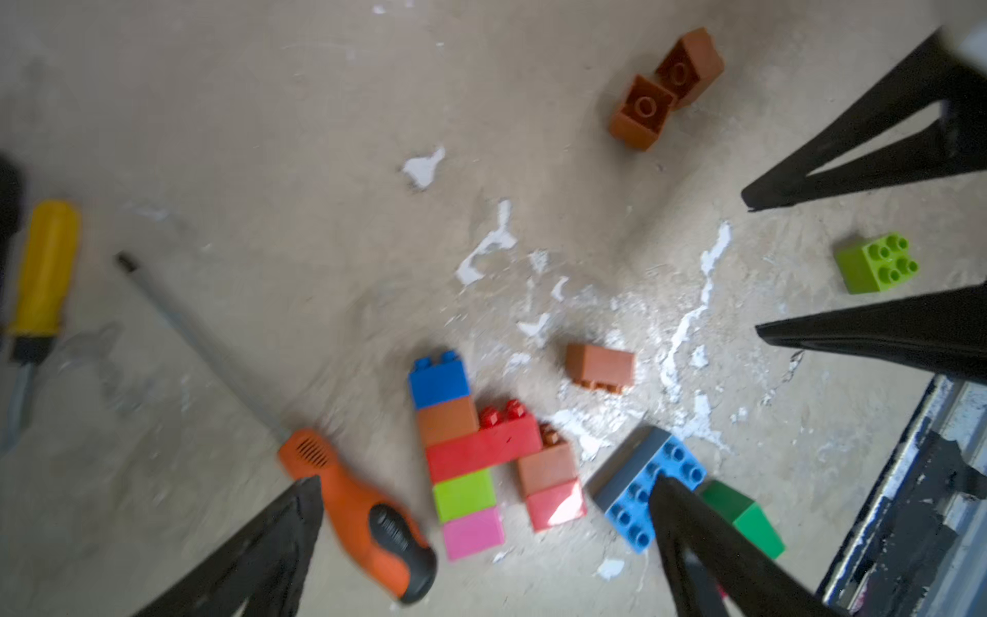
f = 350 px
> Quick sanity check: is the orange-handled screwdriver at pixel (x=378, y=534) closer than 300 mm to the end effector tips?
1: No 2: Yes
2
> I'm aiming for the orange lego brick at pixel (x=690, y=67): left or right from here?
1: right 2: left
1
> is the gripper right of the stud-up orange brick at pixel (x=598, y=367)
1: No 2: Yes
1
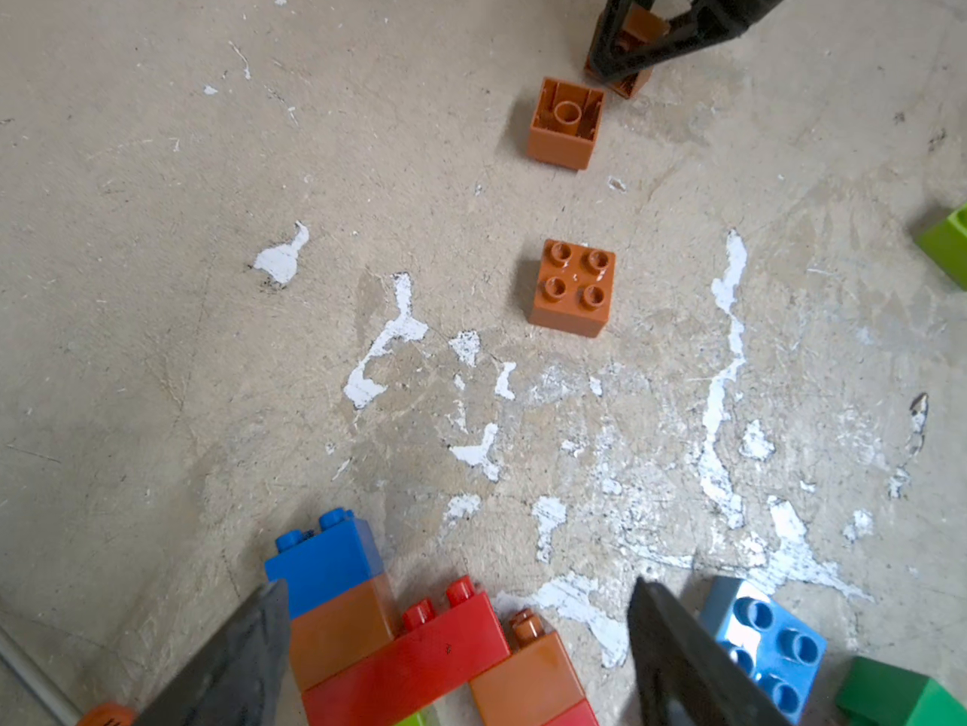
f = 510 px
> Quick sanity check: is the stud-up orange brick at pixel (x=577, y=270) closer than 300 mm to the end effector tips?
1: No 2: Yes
2
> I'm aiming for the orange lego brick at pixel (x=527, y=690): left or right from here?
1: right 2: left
1
